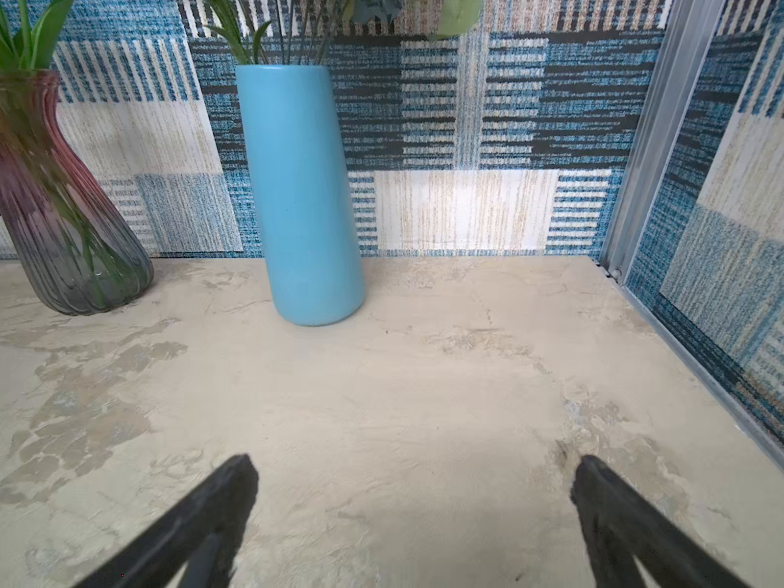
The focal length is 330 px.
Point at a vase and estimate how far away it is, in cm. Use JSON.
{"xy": [286, 96], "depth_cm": 25.3}
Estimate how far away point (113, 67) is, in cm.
40.4
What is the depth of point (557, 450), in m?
0.234
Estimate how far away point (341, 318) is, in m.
0.347
